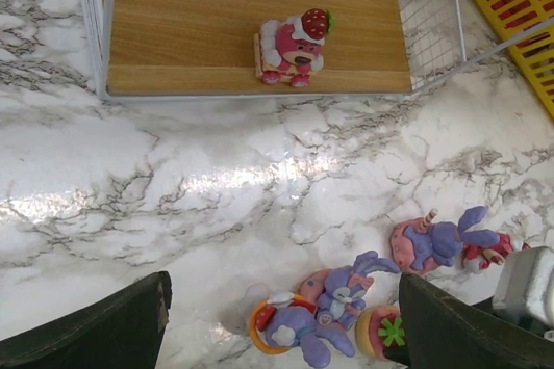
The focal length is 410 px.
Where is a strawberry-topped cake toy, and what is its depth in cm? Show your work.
Pixel: (287, 48)
Endpoints: (255, 47), (322, 47)
Span in the image = 322 − 255 = 67 px
Physical span ≈ 5.5 cm
Depth = focal length × physical span / span in the image = 410 × 5.5 / 67 = 33.7 cm
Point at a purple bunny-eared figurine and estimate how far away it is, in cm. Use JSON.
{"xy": [292, 328], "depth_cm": 27.9}
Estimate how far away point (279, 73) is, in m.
0.334
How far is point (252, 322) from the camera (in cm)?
29.8
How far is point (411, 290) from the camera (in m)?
0.133
